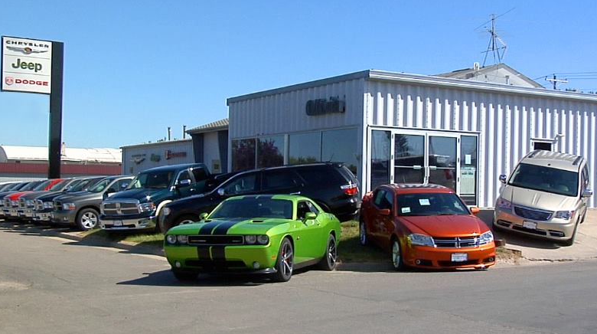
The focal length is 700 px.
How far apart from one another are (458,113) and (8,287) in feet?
50.0

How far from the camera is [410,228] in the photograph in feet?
45.1

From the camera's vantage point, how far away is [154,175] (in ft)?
69.8

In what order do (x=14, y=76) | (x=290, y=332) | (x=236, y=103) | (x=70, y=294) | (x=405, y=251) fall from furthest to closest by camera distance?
(x=14, y=76), (x=236, y=103), (x=405, y=251), (x=70, y=294), (x=290, y=332)

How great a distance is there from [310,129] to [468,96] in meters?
5.24

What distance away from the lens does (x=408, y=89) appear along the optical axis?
21.8 metres

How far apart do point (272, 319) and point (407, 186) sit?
25.9 ft

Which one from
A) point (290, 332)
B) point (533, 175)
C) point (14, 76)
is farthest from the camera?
point (14, 76)

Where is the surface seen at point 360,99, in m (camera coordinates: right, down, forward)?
(1.87, -2.03, 21.05)

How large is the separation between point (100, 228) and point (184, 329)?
14750 millimetres

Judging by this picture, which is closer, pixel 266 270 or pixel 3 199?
pixel 266 270

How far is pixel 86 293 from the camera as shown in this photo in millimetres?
10867

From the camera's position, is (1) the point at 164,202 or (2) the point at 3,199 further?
(2) the point at 3,199

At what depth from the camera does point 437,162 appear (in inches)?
877

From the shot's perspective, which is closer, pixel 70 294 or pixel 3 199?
pixel 70 294

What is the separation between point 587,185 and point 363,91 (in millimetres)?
6800

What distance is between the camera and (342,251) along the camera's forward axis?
15857 mm

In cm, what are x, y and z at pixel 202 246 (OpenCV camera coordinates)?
(-156, 129, 1143)

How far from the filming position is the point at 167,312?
29.9 ft

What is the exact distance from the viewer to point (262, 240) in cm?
1123

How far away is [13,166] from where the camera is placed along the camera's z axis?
240 ft

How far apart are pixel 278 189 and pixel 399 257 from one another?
5.04 meters

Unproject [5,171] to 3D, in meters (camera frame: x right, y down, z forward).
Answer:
(-30.36, 0.52, 73.02)
